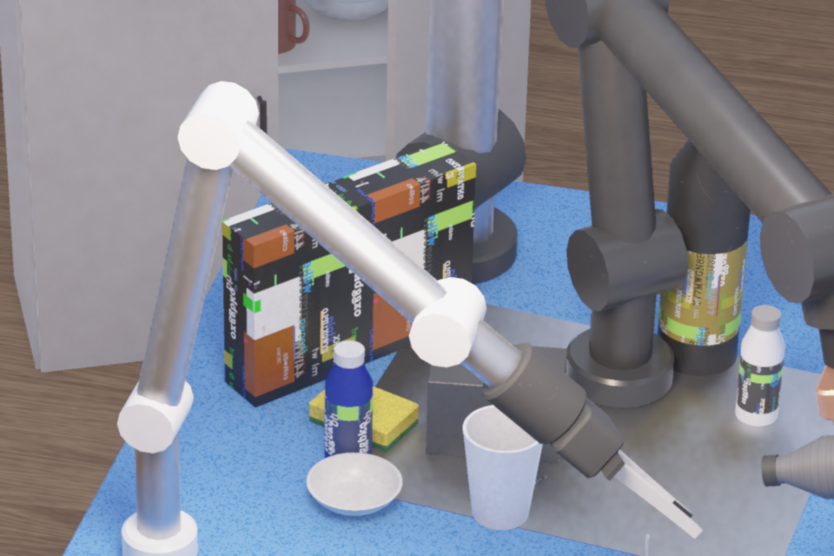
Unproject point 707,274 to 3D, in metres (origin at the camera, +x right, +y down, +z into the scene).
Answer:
(0.305, -0.003, 3.242)

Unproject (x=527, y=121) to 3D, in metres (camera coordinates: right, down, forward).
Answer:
(0.198, -0.280, 5.521)

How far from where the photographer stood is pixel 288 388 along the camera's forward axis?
326.3 centimetres

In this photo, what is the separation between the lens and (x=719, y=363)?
3310 mm

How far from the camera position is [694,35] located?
5804 mm

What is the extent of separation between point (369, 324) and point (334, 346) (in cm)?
4.7

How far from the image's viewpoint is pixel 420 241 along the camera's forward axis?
3283mm

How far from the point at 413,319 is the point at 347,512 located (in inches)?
15.08

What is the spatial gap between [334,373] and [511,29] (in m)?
1.62

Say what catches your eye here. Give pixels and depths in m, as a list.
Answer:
- bottle (711,269): 3.238 m

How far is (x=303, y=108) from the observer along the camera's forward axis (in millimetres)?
4870

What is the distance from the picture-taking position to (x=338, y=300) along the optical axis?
10.652ft

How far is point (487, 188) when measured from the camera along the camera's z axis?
134.06 inches

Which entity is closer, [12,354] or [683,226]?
[683,226]

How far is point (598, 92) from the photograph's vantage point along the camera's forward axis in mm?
3127

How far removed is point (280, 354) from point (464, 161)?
0.29 meters

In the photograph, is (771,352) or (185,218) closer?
(185,218)

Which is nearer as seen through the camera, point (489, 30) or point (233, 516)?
point (233, 516)
